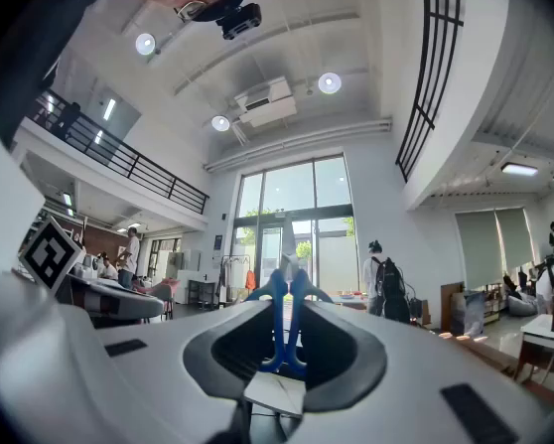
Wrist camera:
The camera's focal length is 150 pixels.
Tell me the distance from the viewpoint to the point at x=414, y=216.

256.2 cm

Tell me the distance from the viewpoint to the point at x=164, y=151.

396.4 cm

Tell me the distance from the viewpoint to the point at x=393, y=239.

265.3 cm

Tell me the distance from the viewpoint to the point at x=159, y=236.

634.2 cm

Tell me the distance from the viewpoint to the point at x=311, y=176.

437.6 cm

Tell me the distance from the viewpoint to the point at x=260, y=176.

521.0 cm

